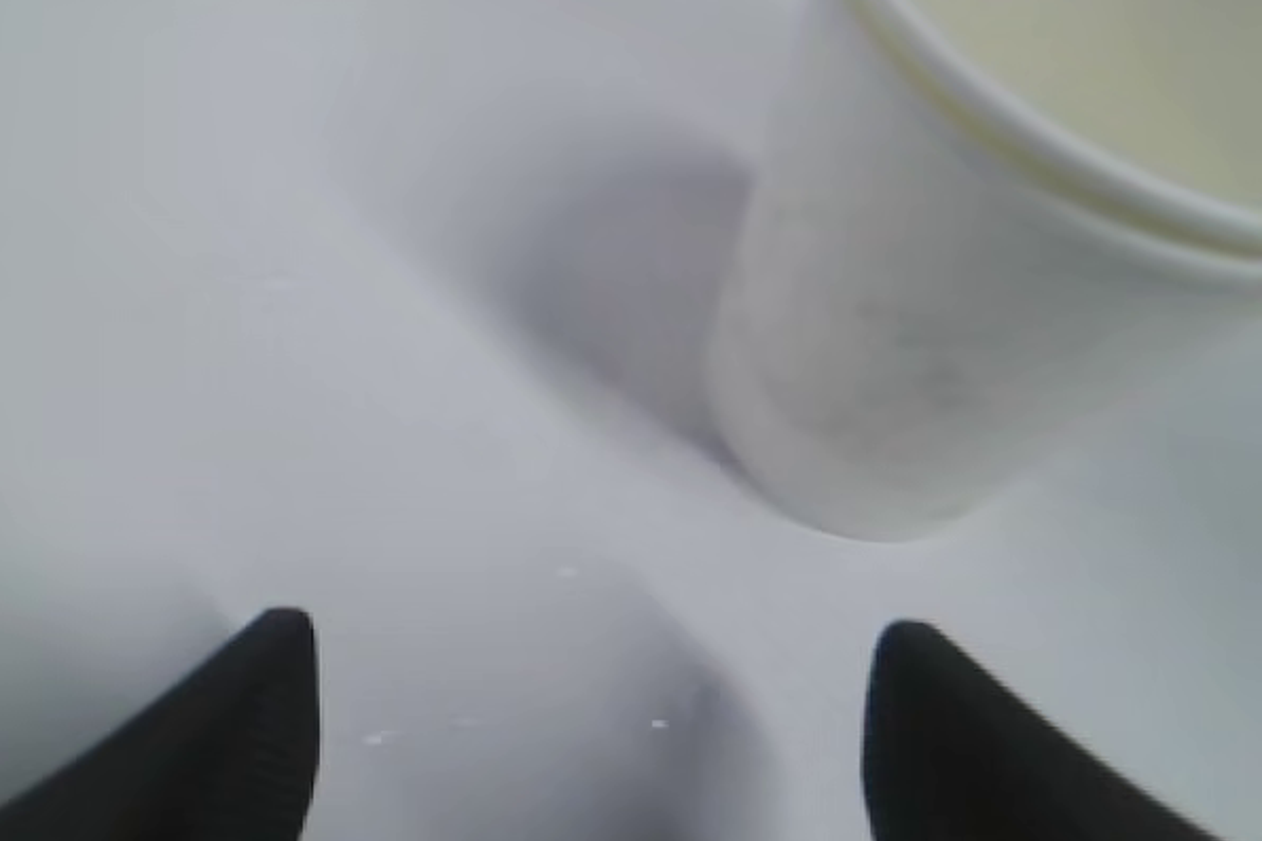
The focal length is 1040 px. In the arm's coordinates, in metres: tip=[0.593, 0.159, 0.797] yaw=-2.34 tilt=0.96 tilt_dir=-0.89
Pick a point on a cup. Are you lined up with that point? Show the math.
Cup: pixel (913, 320)
Where the gripper would land if it went straight down: (574, 715)
Offset right in the picture ≈ 0.031 m
Offset up in the picture ≈ 0.034 m
Picture right, in the arm's axes = (cos(yaw), sin(yaw)) = (cos(-2.34), sin(-2.34)) = (-0.696, -0.718)
Picture up, in the arm's axes = (-sin(yaw), cos(yaw)) = (0.718, -0.696)
Move = offset right × picture right + offset up × picture up = 0.031 × (-0.696, -0.718) + 0.034 × (0.718, -0.696) = (0.003, -0.046) m
New position = tip + move = (0.593, 0.159) + (0.003, -0.046) = (0.596, 0.113) m
Length of the move = √(0.003² + (-0.046)²) = 0.046 m
Lined up (within 0.02 m)? 0.046 ≥ 0.02, so no
